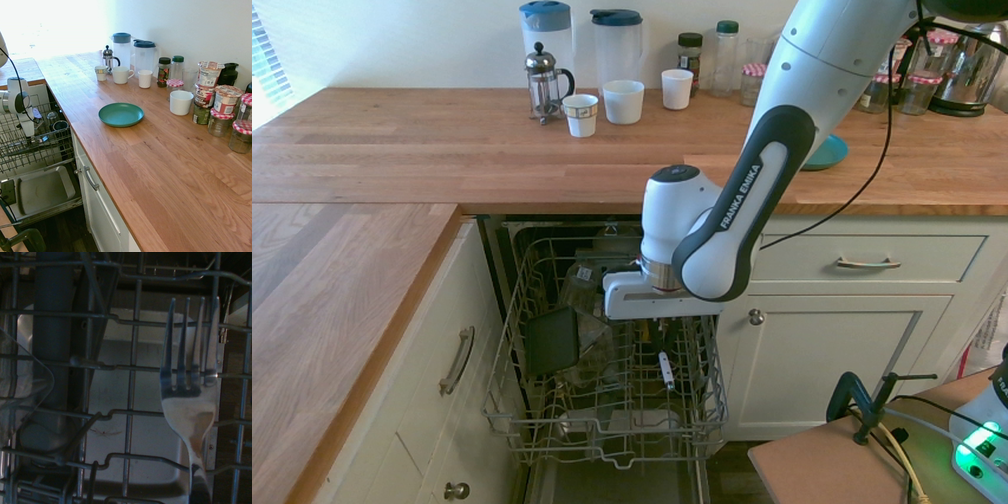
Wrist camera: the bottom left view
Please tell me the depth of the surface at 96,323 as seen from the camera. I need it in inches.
The depth is 9.0 inches.

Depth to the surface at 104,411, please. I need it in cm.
That's 57.7 centimeters.

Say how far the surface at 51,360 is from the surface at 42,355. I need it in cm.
I get 0.8 centimeters.

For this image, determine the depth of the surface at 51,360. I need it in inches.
The camera is 8.3 inches from the surface at 51,360.

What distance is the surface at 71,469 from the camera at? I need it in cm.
I'd say 23.7 centimeters.

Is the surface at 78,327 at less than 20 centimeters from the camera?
no

